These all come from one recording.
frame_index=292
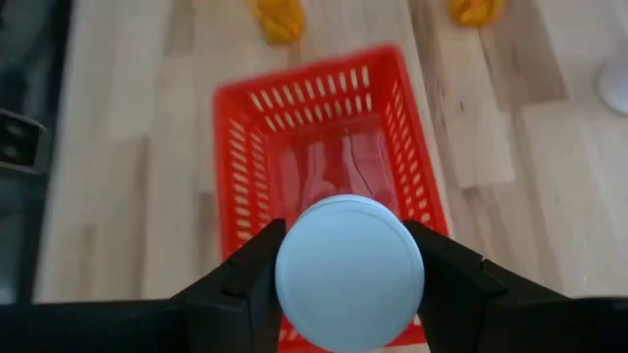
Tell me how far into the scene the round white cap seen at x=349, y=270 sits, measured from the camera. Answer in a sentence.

The z-distance from the camera to the round white cap seen at x=349, y=270 is 77 mm.

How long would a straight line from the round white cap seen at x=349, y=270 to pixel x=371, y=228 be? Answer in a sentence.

The estimated distance from pixel x=371, y=228 to the round white cap seen at x=349, y=270 is 11 mm.

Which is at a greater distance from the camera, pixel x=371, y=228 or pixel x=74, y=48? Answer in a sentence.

As for pixel x=371, y=228 and pixel x=74, y=48, the farther away is pixel x=74, y=48.

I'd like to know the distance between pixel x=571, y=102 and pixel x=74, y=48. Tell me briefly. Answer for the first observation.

Straight-line distance, pixel x=571, y=102 to pixel x=74, y=48: 418 mm.

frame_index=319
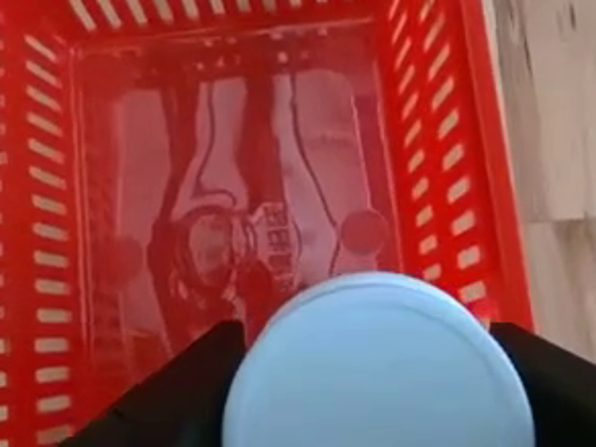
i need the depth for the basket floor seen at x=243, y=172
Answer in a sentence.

The distance from the camera to the basket floor seen at x=243, y=172 is 177 mm.

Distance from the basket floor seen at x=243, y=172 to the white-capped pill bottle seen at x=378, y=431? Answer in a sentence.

The real-world distance between the white-capped pill bottle seen at x=378, y=431 and the basket floor seen at x=243, y=172 is approximately 110 mm.

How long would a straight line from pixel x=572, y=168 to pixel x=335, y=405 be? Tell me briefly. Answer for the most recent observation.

Straight-line distance, pixel x=572, y=168 to pixel x=335, y=405: 125 mm.

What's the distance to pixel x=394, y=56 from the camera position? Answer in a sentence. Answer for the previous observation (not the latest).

Seen from the camera, pixel x=394, y=56 lies at a depth of 172 mm.

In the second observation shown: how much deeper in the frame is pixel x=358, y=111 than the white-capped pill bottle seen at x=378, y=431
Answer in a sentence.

Along the optical axis, pixel x=358, y=111 is offset behind the white-capped pill bottle seen at x=378, y=431 by 101 mm.

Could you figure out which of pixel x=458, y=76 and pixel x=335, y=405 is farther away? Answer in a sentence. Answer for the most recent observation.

Of pixel x=458, y=76 and pixel x=335, y=405, the one sitting further away is pixel x=458, y=76.

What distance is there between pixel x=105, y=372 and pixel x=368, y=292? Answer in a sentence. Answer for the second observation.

Measured in 3D, the distance from pixel x=105, y=372 to pixel x=368, y=292 is 112 mm.

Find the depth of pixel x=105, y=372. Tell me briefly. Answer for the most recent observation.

Along the camera's viewing axis, pixel x=105, y=372 is 169 mm out.

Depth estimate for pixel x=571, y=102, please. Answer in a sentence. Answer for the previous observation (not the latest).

Seen from the camera, pixel x=571, y=102 lies at a depth of 205 mm.

